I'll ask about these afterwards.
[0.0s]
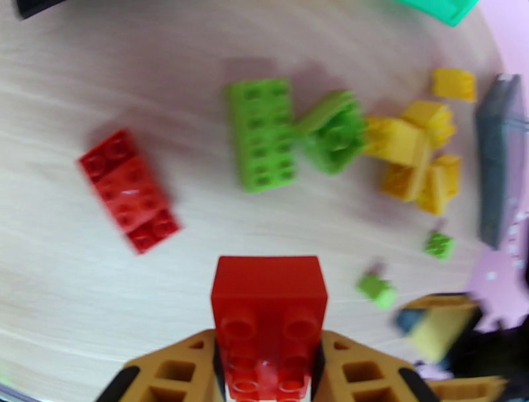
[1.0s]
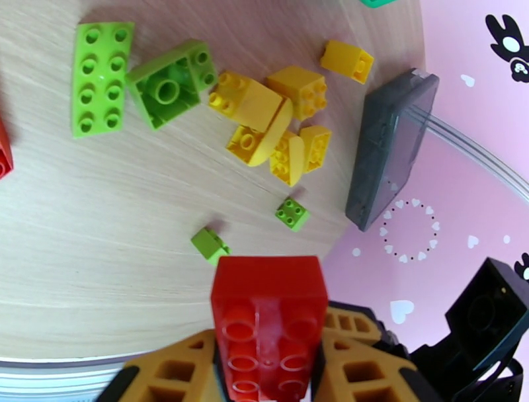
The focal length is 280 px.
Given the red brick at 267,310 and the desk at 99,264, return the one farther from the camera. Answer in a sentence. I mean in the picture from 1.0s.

Measured from the camera, the farther of the red brick at 267,310 and the desk at 99,264 is the desk.

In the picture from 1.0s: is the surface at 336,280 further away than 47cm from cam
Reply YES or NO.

YES

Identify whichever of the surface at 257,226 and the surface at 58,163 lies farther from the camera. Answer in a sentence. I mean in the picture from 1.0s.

Looking at the surface at 257,226 and the surface at 58,163, the one further back is the surface at 257,226.

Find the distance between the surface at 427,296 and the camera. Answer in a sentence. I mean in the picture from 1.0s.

The picture puts the surface at 427,296 at a depth of 59.8cm.

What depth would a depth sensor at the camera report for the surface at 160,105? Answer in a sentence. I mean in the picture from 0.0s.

From where the picture was taken, the surface at 160,105 is about 13.8cm away.

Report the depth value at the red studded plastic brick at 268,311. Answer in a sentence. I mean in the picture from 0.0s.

The camera depth at the red studded plastic brick at 268,311 is 7.0cm.

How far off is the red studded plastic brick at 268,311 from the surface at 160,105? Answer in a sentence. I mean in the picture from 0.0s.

The distance from the surface at 160,105 to the red studded plastic brick at 268,311 is 12.3cm.

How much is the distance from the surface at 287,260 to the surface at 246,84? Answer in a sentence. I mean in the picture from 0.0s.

The estimated distance from the surface at 246,84 to the surface at 287,260 is 9.9cm.

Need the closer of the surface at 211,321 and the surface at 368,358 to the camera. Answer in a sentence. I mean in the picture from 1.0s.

Out of the surface at 211,321 and the surface at 368,358, closest to the camera is the surface at 368,358.

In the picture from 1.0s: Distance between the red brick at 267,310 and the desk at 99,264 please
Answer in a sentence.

The desk at 99,264 lies at a distance from the red brick at 267,310 of about 19.5cm.

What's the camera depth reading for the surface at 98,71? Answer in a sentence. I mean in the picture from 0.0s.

Looking through the camera, the surface at 98,71 is about 11.5cm away.

